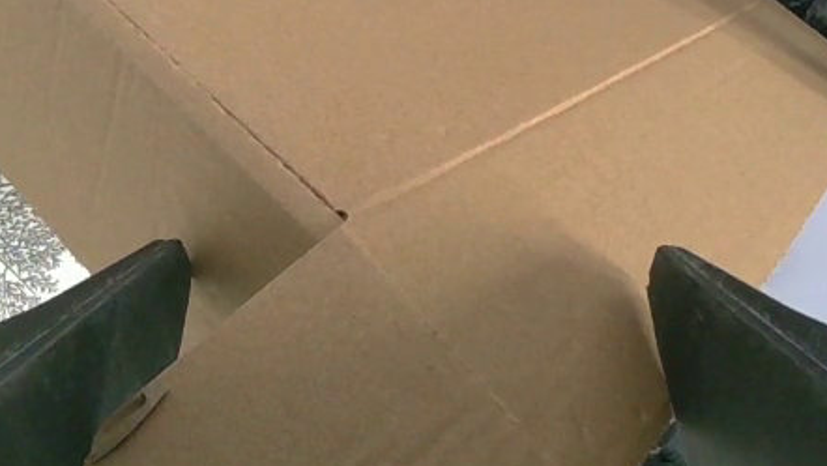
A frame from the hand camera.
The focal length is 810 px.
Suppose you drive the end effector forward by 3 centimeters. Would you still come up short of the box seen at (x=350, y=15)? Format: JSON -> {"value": true}
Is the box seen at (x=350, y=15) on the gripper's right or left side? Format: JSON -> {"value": "left"}
